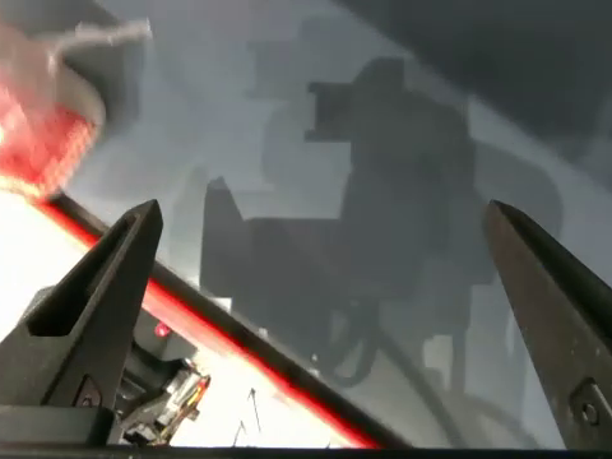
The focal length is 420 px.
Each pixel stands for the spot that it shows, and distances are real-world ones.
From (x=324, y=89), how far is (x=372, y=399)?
0.429 feet

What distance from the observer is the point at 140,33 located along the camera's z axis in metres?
0.181

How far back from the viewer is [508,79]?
0.179 meters

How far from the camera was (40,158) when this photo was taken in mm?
152

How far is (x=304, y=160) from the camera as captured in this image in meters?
0.178

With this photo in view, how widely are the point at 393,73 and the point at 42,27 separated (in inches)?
6.15

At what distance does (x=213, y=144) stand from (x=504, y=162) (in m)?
0.122

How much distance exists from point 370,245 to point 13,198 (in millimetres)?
159

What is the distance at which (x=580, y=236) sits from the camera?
17.6 cm

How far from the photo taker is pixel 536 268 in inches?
3.82

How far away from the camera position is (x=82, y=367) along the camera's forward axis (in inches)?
3.00

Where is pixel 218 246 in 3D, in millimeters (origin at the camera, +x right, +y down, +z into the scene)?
(-37, 7, 177)

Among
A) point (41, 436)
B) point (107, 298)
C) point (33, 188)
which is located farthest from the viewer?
point (33, 188)

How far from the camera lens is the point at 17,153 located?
0.453 feet

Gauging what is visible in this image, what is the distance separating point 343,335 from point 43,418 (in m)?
0.126

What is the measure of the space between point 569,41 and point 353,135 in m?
0.098

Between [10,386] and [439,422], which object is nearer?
[10,386]

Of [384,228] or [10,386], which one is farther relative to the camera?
[384,228]

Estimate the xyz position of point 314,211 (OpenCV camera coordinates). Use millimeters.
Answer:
(4, -8, 177)

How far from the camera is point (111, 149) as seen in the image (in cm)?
17.9

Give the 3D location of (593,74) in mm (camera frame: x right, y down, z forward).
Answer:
(120, -65, 179)

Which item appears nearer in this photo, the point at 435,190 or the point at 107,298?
the point at 107,298

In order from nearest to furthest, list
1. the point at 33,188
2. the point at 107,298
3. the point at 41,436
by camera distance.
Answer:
the point at 41,436 < the point at 107,298 < the point at 33,188
